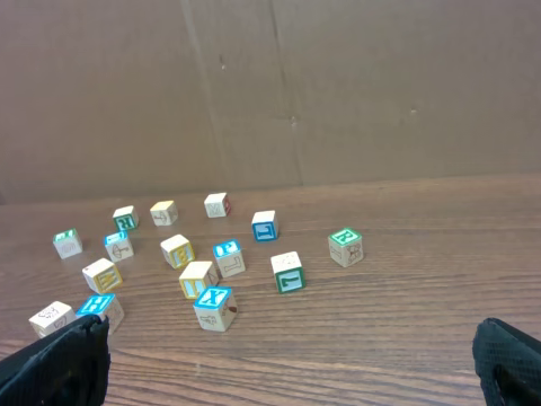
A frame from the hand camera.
A scan reads the image's pixels row by row starting from the bottom. Which does it reach first, the blue-faced cube at x=216, y=308 or the blue H-marked wooden cube at x=264, y=223?
the blue-faced cube
A mislabeled point sits on the blue-faced cube at x=216, y=308 although it was supposed to mark the pale line-marked cube at x=53, y=317. Is the mistake an offset to the right or left?
right
Which sideways error, left or right from the camera's view, does the blue H-marked wooden cube at x=264, y=223 have when the gripper is the reference?
left
Reading the picture as a north-up map, is the pale line-marked cube at x=53, y=317 further north than the blue H-marked wooden cube at x=264, y=223?
no
Sorting the pale line-marked cube at x=53, y=317 and the blue-faced cube at x=216, y=308 by pixel x in ascending order, which comes first, the pale line-marked cube at x=53, y=317 or the blue-faced cube at x=216, y=308?
the pale line-marked cube
